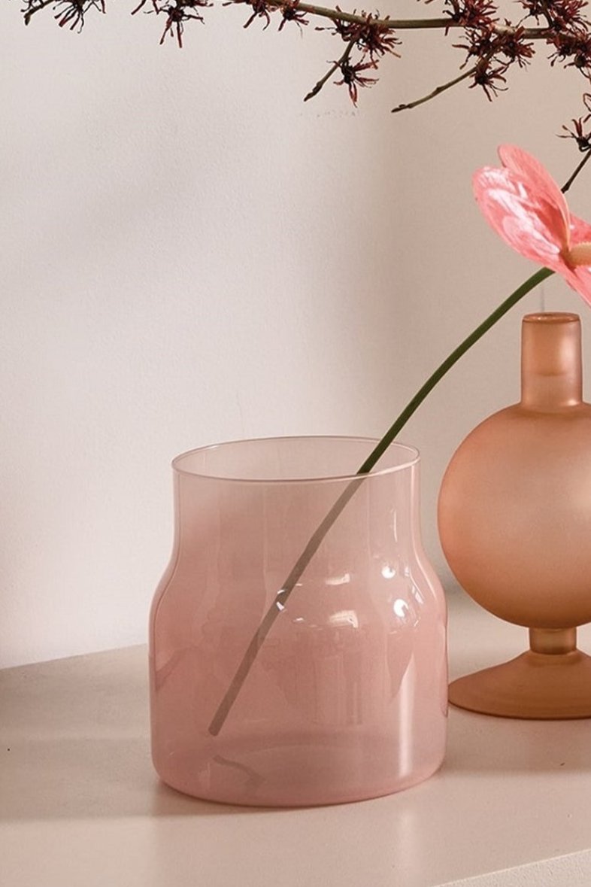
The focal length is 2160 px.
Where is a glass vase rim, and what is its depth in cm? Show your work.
Position in the image: (293, 481)
Edge pixels: (171, 465), (419, 456)
Apparent size = √((419 − 171)² + (465 − 456)²) = 248 px
Real size ≈ 13.9 cm
Depth = focal length × real size / apparent size = 2160 × 13.9 / 248 = 121.1 cm
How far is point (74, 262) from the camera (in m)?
1.460
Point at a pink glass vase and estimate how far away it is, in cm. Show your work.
Position in the image: (317, 637)
Edge pixels: (296, 440), (298, 804)
Apparent size = √((298 − 296)² + (804 − 440)²) = 364 px
Real size ≈ 20.1 cm
Depth = focal length × real size / apparent size = 2160 × 20.1 / 364 = 119.3 cm
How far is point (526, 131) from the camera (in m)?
1.604
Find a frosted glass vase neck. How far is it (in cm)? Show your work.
Position in the image: (551, 361)
Edge pixels: (550, 409), (551, 313)
Apparent size = √((551 − 550)² + (409 − 313)²) = 96 px
Real size ≈ 5.9 cm
Depth = focal length × real size / apparent size = 2160 × 5.9 / 96 = 132.8 cm
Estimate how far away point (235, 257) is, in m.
1.521
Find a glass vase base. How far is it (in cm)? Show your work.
Position in the image: (295, 771)
Edge pixels: (159, 773), (438, 766)
Apparent size = √((438 − 159)² + (773 − 766)²) = 279 px
Real size ≈ 15.4 cm
Depth = focal length × real size / apparent size = 2160 × 15.4 / 279 = 119.2 cm
